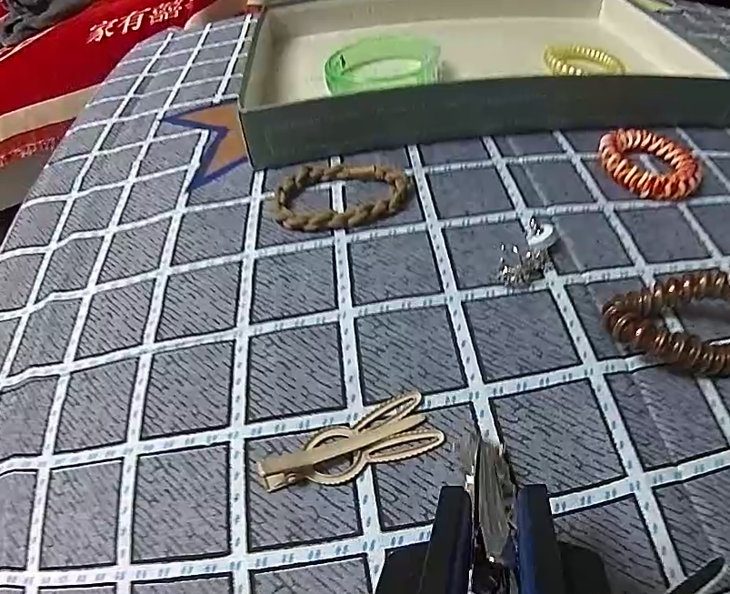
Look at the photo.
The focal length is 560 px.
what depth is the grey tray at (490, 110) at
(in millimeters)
269 mm
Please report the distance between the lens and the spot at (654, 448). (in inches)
5.8 in
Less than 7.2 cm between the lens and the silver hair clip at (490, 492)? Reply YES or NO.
NO
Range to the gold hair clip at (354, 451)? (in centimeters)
16.2 cm
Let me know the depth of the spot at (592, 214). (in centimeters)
22.9 cm
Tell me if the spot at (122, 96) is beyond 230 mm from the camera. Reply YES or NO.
YES
